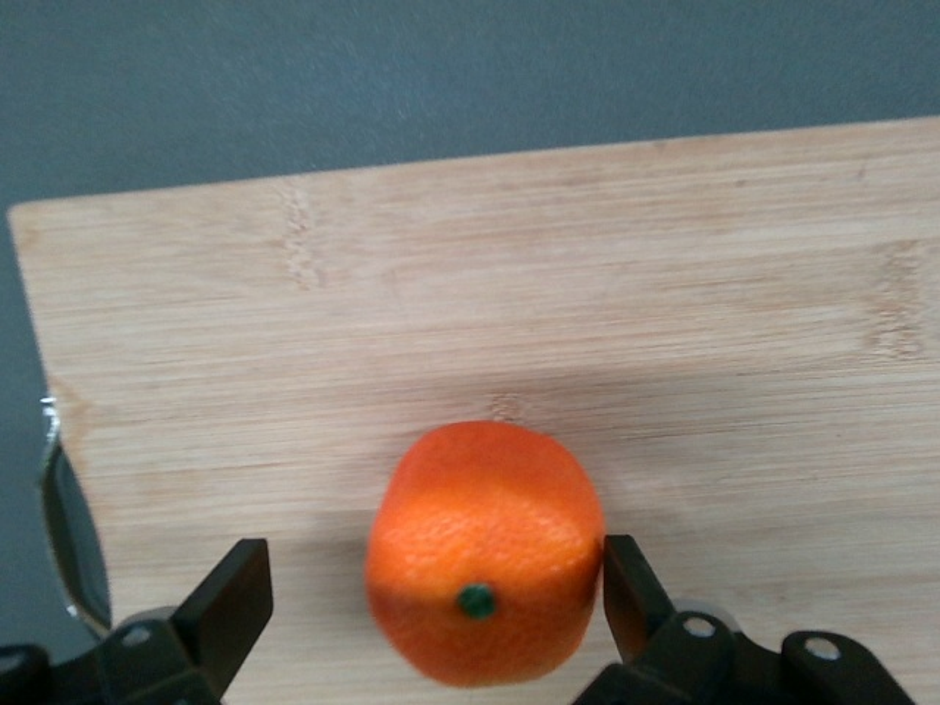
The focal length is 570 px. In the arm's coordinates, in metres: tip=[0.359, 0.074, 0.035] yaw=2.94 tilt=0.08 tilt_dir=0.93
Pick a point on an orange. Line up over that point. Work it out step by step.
Orange: at (485, 551)
Where the gripper would land: (438, 573)
Error right in the image ≈ 0.014 m
Error up in the image ≈ 0.021 m
Image right, in the arm's axes = (cos(yaw), sin(yaw)) = (cos(2.94), sin(2.94)) = (-0.980, 0.200)
Image up, in the arm's axes = (-sin(yaw), cos(yaw)) = (-0.200, -0.980)
Move = error right × image right + error up × image up = 0.014 × (-0.980, 0.200) + 0.021 × (-0.200, -0.980) = (-0.018, -0.018) m
Goal = tip + move = (0.359, 0.074) + (-0.018, -0.018) = (0.341, 0.056) m
Distance to move = √((-0.018)² + (-0.018)²) = 0.025 m
Lined up already (within 0.02 m)? 0.025 ≥ 0.02, so no
